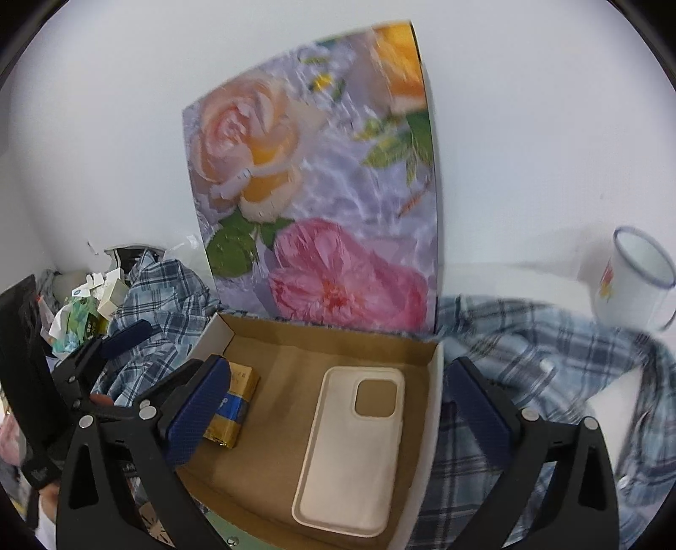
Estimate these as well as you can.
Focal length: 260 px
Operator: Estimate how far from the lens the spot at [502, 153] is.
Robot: 21.6 cm
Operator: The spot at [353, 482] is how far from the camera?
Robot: 15.7 cm
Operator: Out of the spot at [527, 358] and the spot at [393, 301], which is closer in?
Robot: the spot at [527, 358]
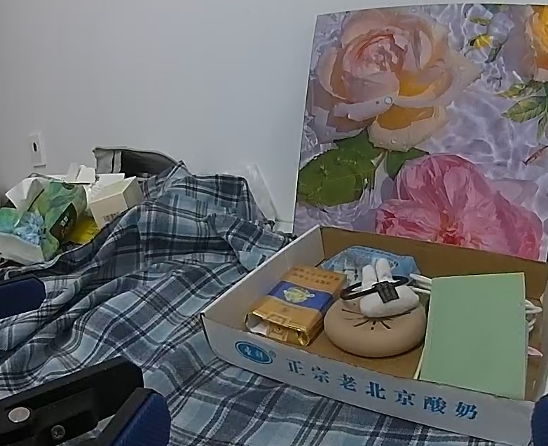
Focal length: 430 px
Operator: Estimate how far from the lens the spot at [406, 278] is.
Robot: 34.0 cm
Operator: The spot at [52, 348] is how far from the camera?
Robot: 35.5 cm
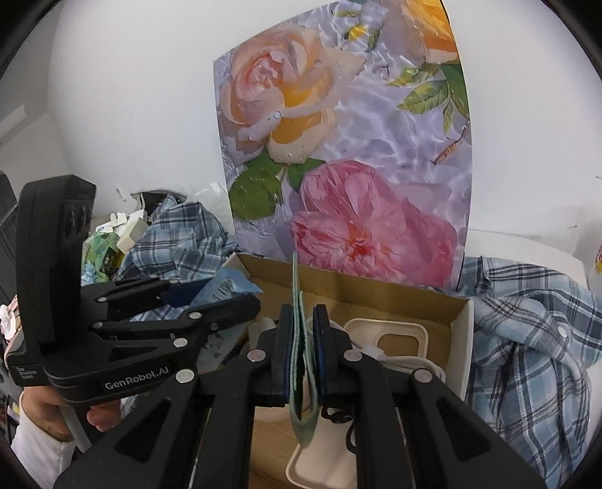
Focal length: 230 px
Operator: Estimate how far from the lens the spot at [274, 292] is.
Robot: 24.7 cm
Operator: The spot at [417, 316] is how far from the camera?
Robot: 17.1 cm
